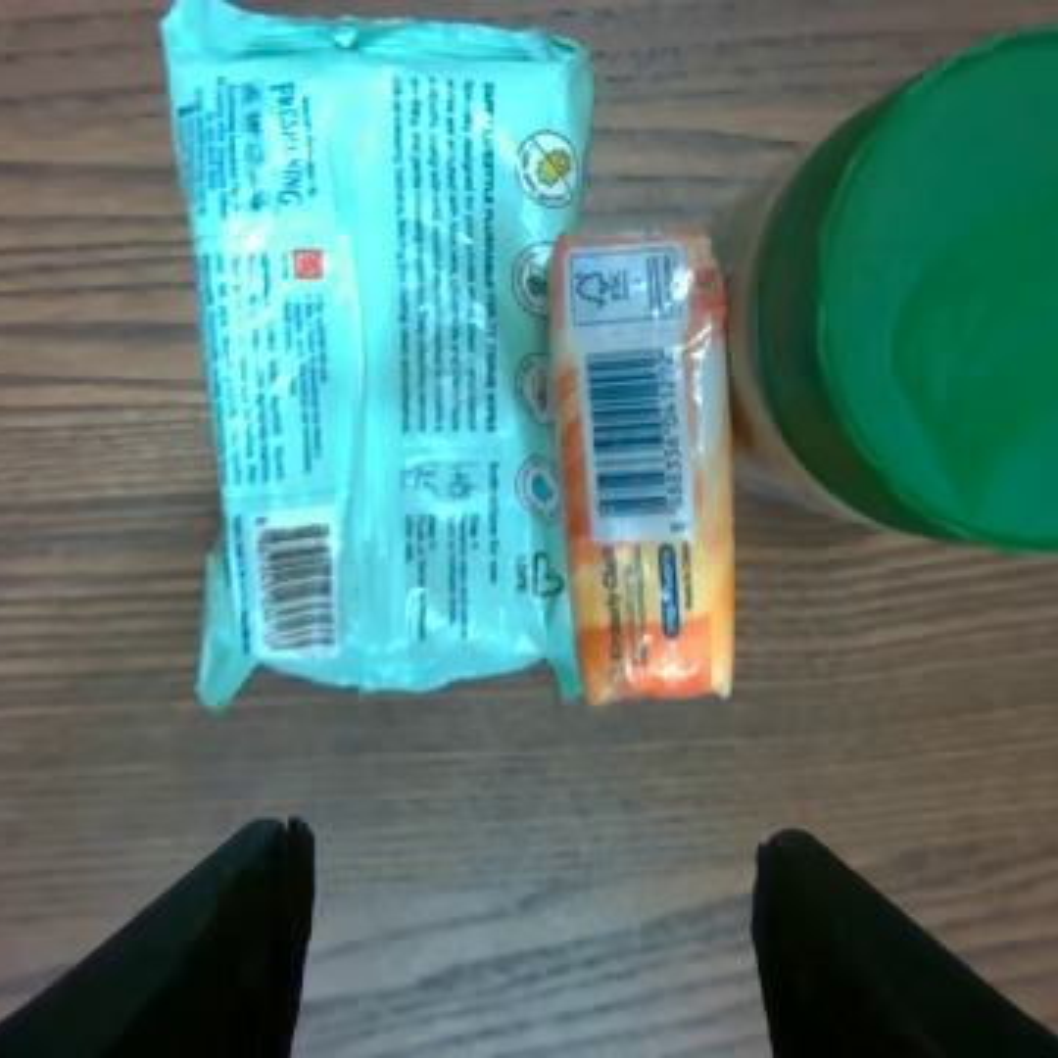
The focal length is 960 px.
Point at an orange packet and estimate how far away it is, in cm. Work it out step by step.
Pixel: (642, 371)
Edge pixels: (634, 235), (657, 696)
Size in the image = sqrt((657 - 634)**2 + (696 - 235)**2) = 462 px
Real size ~ 7.1 cm
Depth = focal length * real size / size in the image = 960 * 7.1 / 462 = 14.8 cm
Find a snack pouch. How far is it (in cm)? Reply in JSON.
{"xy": [380, 136], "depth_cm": 16.2}
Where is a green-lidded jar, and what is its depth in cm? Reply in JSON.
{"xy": [1021, 280], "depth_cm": 11.8}
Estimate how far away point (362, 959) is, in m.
0.21
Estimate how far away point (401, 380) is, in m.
0.17
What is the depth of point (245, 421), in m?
0.17
